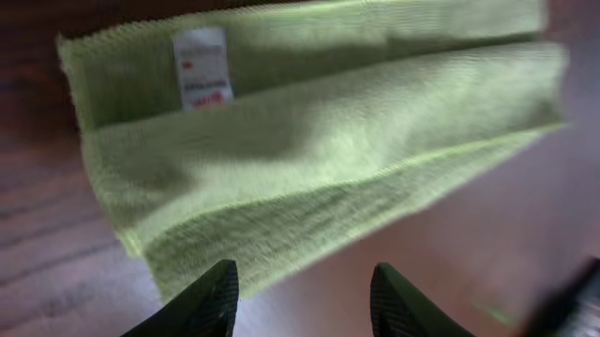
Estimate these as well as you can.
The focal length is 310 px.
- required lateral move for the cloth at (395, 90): right
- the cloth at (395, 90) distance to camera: 14.4 cm
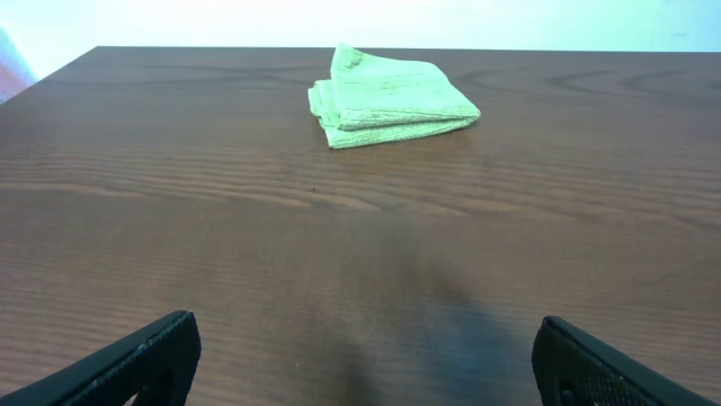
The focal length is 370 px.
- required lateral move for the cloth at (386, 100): right
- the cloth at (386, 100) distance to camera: 37.3 cm
